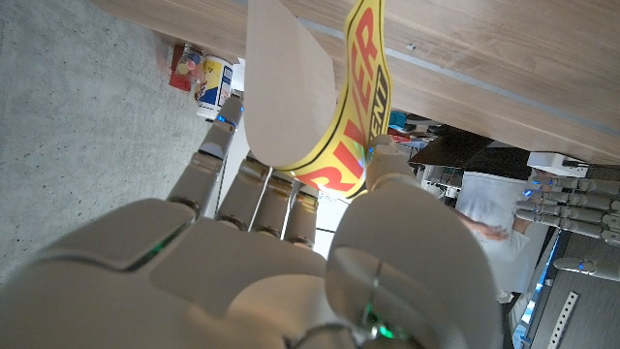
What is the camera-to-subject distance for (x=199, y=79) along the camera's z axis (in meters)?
0.821

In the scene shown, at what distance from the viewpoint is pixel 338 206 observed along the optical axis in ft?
7.344

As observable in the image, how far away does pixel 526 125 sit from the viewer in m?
0.533

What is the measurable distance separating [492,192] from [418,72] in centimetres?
173.3

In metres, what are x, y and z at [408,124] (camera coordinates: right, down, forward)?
(0.458, -0.227, 0.959)

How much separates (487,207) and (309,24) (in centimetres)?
196.0

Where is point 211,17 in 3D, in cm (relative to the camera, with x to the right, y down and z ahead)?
(-18.2, -28.9, 41.5)

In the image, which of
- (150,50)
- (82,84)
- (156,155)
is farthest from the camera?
(156,155)

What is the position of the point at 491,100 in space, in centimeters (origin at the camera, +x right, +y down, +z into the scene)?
(38.7, -15.3, 44.7)

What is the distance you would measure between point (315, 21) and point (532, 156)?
875 mm

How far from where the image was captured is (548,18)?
0.763ft

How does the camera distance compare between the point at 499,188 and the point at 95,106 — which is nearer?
the point at 95,106

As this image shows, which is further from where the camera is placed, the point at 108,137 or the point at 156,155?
the point at 156,155

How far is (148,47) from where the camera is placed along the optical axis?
0.712 meters

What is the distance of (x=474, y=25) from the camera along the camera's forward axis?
0.879ft

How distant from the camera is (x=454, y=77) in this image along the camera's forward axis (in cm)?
39.7

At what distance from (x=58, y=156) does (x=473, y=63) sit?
858 millimetres

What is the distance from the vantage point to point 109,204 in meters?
0.699

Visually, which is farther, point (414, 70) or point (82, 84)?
point (82, 84)

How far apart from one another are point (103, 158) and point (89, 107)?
0.147 m

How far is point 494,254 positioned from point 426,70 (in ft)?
6.259

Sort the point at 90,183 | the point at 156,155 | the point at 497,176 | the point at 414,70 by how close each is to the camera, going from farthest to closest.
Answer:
the point at 497,176 > the point at 156,155 > the point at 90,183 > the point at 414,70

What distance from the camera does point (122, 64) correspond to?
62.0 cm
